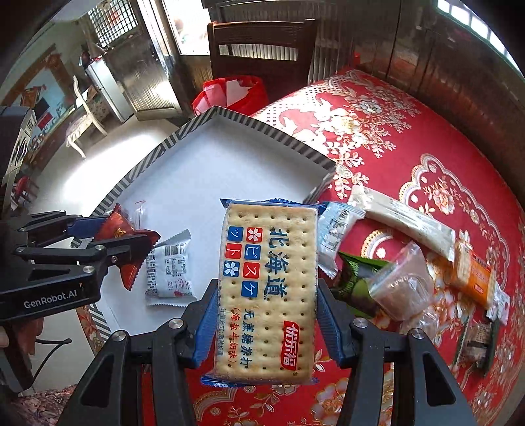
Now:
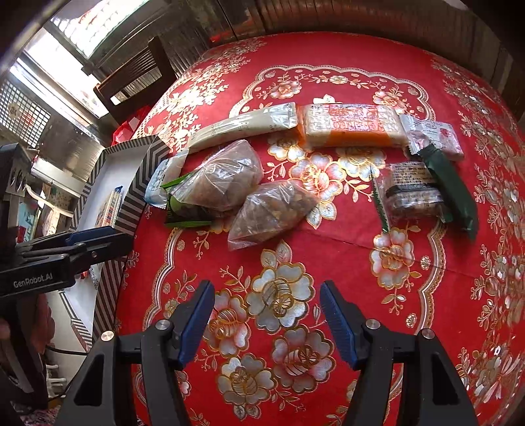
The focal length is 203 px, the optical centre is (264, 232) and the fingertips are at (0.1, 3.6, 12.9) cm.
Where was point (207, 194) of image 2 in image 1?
[399, 305]
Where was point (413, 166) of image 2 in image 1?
[486, 330]
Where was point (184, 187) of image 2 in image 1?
[378, 281]
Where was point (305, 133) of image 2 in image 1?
[455, 273]
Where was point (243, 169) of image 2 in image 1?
[428, 297]
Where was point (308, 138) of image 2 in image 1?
[455, 279]
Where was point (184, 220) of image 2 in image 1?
[352, 305]
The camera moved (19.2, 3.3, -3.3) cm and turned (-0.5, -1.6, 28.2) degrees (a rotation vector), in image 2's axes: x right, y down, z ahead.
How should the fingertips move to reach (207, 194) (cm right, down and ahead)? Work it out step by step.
In image 1: (399, 305)
Lens distortion: too large to triangulate
Depth ≈ 17.2 cm
Right of the camera ≈ -5.0 cm
Down from the camera ≈ -3.4 cm
From the fingertips = (right, down, depth) − fingertips = (-5.0, -3.4, 17.2) − (0.1, 3.6, 12.9) = (-5.1, -7.0, 4.3) cm
Between the fingers? no
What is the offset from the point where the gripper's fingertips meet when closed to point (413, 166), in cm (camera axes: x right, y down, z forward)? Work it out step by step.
In image 1: (486, 330)
Lens distortion: too large to triangulate
Depth ≈ 13.8 cm
Right of the camera ≈ 13.4 cm
Down from the camera ≈ -5.9 cm
From the fingertips = (right, down, depth) − fingertips = (13.4, -5.9, 13.8) − (0.1, 3.6, 12.9) = (13.3, -9.5, 0.9) cm
Between the fingers? no
